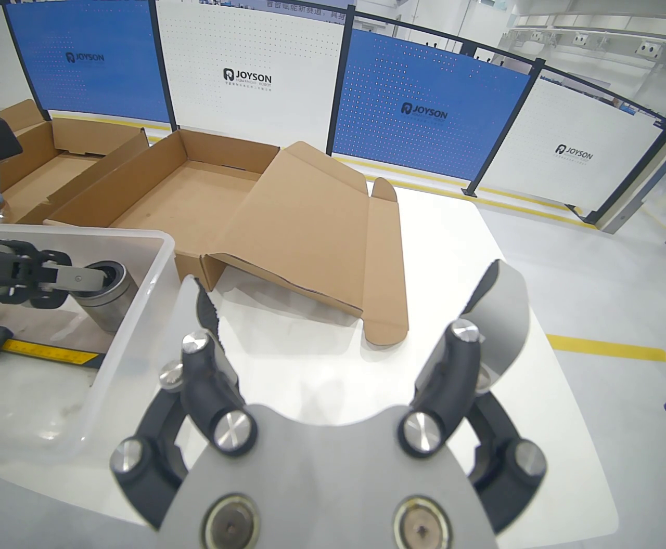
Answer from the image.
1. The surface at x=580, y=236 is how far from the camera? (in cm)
roughly 211.3 centimetres
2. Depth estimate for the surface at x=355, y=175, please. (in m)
roughly 0.533 metres
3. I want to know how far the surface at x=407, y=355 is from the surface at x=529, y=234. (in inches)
roughly 90.8 inches
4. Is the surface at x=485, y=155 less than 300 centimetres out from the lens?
yes
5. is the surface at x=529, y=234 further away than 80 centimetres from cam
yes
